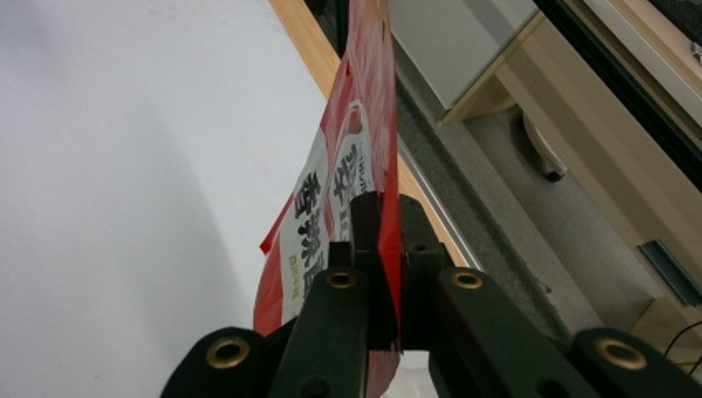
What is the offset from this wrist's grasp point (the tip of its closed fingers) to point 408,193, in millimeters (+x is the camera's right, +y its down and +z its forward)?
(76, -18, 410)

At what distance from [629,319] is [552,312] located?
44.1 cm

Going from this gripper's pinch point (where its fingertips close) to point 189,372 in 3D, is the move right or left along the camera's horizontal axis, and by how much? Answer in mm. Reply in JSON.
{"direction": "left", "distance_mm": 33}

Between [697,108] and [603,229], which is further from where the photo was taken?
[603,229]

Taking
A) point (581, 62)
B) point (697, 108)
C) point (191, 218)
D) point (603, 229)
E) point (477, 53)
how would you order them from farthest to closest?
point (603, 229) → point (477, 53) → point (581, 62) → point (697, 108) → point (191, 218)

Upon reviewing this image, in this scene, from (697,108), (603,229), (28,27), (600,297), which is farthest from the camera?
(603,229)

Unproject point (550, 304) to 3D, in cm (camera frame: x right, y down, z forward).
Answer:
(76.4, 39.7, 135.7)

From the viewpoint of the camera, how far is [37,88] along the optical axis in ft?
1.187

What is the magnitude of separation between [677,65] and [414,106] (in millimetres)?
881

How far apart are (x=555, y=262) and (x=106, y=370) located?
1.594 m

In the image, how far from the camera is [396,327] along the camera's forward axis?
0.080m

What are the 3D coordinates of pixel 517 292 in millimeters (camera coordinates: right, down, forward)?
(621, 343, 1322)

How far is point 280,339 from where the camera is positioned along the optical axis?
0.065 metres

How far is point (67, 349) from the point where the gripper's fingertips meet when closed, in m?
0.297

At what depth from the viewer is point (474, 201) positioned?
1464 millimetres

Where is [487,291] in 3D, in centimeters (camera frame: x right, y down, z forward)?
(2.6, 1.7, 6.8)

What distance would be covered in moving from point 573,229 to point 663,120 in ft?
3.223

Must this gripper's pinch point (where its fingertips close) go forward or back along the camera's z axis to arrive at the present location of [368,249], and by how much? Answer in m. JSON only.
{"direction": "back", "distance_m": 0.032}

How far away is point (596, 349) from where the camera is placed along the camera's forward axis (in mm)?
56

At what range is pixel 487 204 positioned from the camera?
1.489 metres

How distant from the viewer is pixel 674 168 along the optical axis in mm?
1020

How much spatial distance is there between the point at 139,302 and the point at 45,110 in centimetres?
22.1

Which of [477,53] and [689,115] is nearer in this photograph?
[689,115]

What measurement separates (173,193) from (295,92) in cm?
22.5

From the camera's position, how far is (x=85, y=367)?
0.895ft

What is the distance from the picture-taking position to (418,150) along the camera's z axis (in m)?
1.487

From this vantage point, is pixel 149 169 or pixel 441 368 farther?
pixel 149 169
